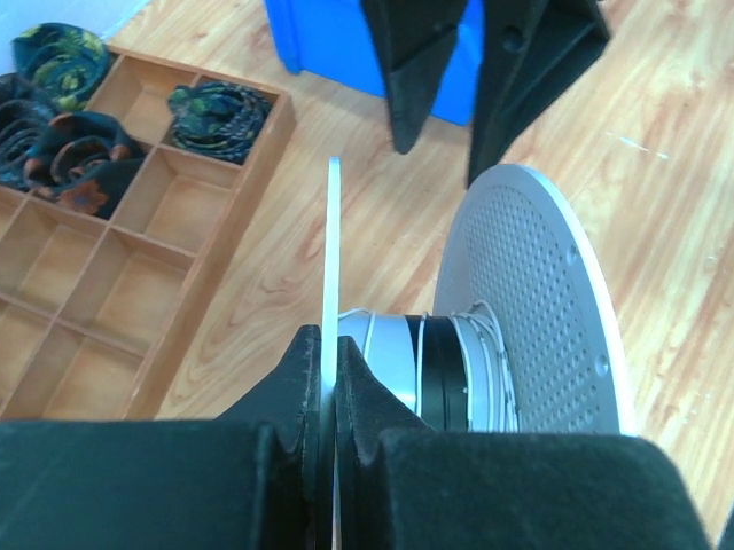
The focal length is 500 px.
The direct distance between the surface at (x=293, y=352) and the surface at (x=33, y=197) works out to 391 millimeters.
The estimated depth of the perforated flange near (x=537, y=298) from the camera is 150 millimeters.
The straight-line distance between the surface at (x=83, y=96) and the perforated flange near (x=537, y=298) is 452 millimeters.
